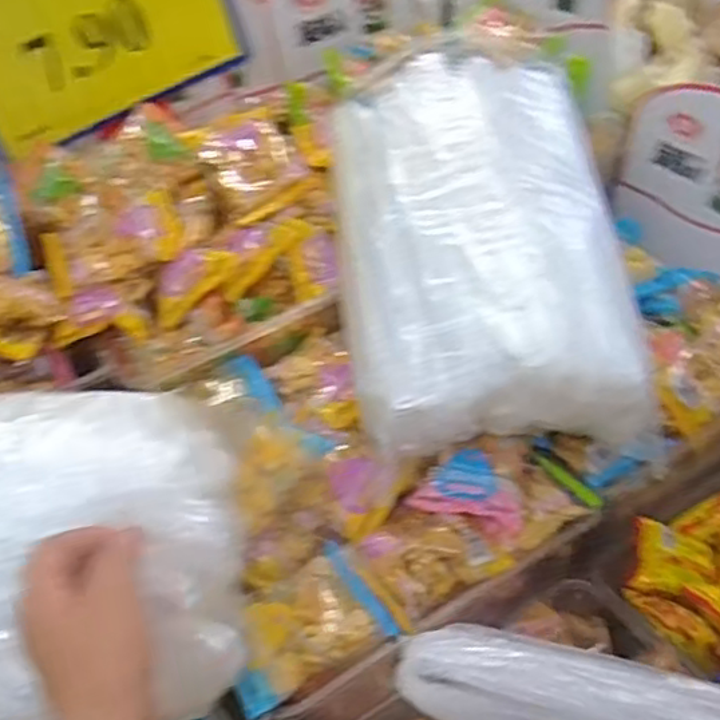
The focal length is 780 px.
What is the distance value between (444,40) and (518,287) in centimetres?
24.8

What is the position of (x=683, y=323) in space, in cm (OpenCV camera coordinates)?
(31.2, -3.5, 74.0)

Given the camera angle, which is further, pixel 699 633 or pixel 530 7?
pixel 530 7

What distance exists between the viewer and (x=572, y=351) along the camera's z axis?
1.767 feet

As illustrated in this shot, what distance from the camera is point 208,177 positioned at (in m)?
0.771

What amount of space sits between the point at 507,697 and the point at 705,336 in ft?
1.574

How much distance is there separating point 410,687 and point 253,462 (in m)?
0.283

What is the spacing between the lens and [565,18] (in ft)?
3.003

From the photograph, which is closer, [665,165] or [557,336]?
[557,336]

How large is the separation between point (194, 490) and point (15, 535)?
103 mm

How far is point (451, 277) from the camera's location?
0.572 meters

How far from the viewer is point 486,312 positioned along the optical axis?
0.549 meters

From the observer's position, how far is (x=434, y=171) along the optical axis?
0.615 m

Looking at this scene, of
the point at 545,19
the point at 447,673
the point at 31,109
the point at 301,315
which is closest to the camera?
the point at 447,673

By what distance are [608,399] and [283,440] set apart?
0.245 meters

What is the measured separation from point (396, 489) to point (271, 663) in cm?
16.5

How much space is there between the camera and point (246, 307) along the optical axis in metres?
0.735

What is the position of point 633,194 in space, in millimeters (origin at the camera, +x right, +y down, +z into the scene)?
(315, -189, 899)

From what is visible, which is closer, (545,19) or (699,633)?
(699,633)

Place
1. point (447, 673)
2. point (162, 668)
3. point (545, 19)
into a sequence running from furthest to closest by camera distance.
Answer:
point (545, 19) > point (162, 668) > point (447, 673)

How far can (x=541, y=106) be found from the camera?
657 mm

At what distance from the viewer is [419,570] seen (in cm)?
54.7

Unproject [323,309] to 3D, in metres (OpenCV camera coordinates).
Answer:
(-0.033, -0.045, 0.727)
